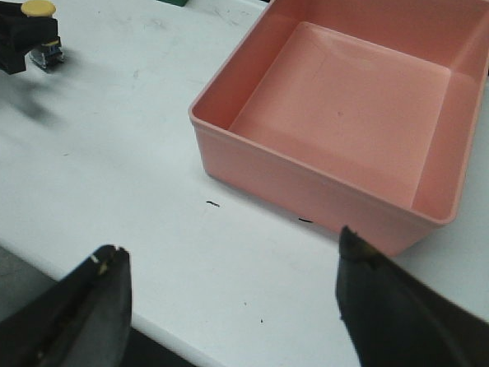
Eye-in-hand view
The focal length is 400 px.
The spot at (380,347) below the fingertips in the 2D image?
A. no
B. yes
B. yes
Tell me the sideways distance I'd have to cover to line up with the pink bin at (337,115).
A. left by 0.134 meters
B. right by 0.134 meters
B. right by 0.134 meters
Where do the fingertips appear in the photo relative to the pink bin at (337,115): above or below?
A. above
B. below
B. below
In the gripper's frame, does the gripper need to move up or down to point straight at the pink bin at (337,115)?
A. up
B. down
B. down
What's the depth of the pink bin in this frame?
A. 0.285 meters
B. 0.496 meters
B. 0.496 meters
